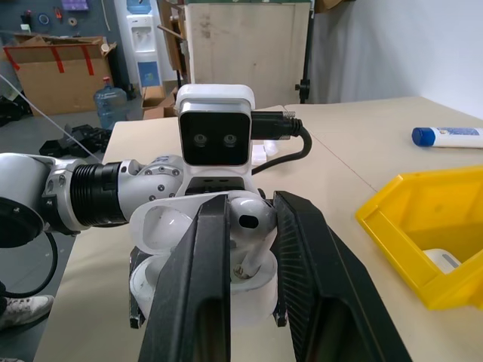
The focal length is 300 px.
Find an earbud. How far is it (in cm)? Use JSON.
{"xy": [248, 218], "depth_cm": 9.8}
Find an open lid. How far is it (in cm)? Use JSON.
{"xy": [162, 226], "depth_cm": 11.1}
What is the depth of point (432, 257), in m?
0.294
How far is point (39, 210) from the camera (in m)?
0.237
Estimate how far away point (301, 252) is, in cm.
6.8
